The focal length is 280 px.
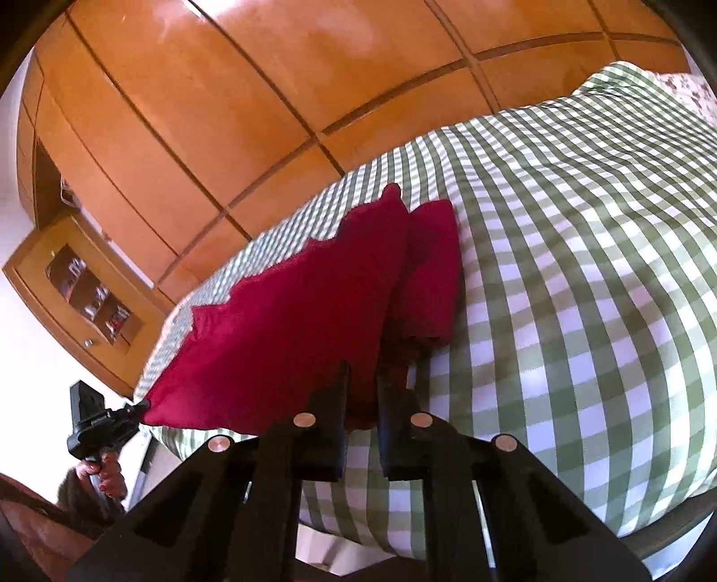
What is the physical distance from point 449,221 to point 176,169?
82.2cm

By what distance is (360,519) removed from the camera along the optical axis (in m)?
0.132

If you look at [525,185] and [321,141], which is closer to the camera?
[525,185]

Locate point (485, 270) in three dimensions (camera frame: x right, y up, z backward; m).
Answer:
(0.093, 0.022, -0.182)

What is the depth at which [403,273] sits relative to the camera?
0.644ft

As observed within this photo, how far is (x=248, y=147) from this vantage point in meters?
0.579

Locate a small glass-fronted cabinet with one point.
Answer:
[85,300]

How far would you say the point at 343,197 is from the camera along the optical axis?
0.501 m

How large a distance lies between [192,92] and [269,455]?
31.60 inches

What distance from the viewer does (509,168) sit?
0.262 meters

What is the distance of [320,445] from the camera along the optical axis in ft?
0.231

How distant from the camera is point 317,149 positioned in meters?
0.569

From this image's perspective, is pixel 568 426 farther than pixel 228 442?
Yes

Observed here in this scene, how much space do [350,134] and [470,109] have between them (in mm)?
270

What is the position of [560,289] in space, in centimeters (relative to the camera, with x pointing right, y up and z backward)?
(12.8, 0.7, -13.7)

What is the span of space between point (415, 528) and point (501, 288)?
0.160m

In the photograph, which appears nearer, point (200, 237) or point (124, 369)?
point (200, 237)

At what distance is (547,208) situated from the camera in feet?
0.613
